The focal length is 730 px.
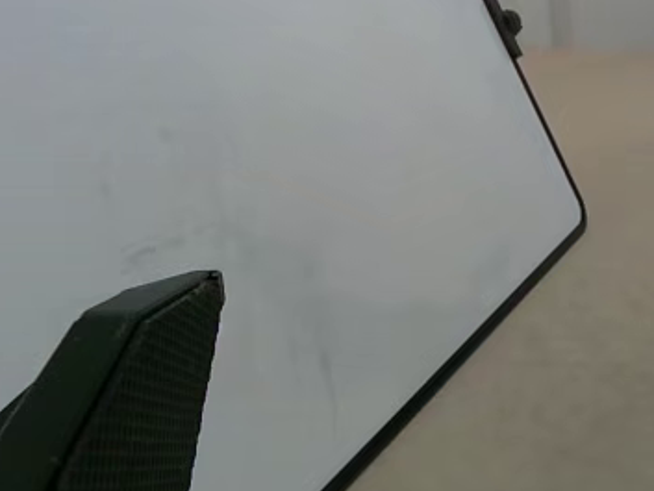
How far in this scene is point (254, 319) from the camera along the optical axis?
190 millimetres

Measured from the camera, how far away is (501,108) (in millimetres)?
311

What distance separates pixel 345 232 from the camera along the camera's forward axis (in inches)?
8.73

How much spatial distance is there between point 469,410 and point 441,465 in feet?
0.09

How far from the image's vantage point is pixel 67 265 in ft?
0.53

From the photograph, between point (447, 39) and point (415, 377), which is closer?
point (415, 377)

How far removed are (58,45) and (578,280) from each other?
0.21 meters

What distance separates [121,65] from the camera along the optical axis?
18.3 centimetres

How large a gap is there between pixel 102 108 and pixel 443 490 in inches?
5.08

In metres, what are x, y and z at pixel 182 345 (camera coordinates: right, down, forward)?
(-0.017, 0.012, 0.088)

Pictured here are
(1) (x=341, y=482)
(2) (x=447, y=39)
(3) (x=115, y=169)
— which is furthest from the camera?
(2) (x=447, y=39)

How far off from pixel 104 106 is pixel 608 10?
777 millimetres

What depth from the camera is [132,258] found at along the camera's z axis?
0.17 m

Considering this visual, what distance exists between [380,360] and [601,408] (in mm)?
68

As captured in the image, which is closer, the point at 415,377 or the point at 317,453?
the point at 317,453

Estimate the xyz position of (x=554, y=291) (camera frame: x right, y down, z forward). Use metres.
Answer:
(0.091, 0.019, 0.287)

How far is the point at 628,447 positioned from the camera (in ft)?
0.65

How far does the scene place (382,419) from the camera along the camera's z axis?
0.21m

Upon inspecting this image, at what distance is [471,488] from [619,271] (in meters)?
0.14

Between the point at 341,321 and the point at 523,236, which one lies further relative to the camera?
the point at 523,236

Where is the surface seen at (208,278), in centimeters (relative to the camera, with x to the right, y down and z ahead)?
(-1.6, 0.5, 10.2)

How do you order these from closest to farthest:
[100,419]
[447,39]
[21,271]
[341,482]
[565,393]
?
1. [100,419]
2. [21,271]
3. [341,482]
4. [565,393]
5. [447,39]

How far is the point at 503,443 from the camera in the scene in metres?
0.21
